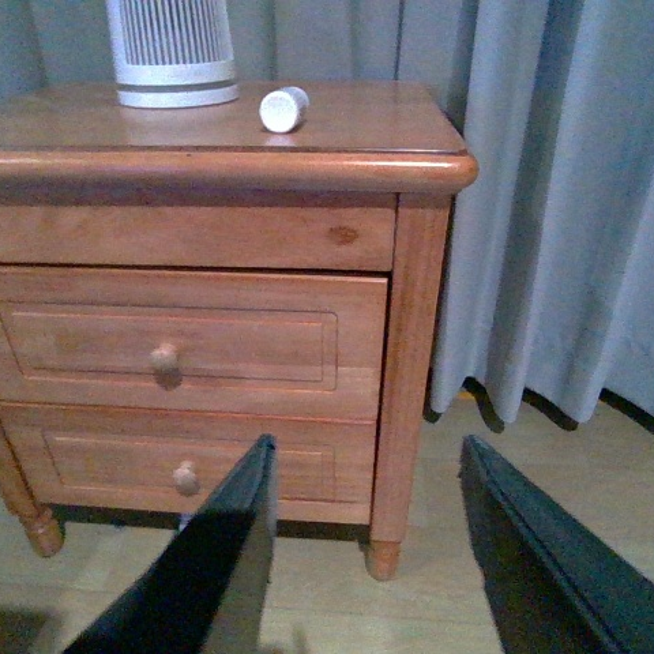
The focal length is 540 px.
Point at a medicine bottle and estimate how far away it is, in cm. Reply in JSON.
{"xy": [284, 108], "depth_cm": 41.6}
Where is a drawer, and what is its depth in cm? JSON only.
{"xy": [64, 342], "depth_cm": 49.4}
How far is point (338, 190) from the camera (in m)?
0.387
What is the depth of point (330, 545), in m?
0.708
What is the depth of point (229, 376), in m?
0.500
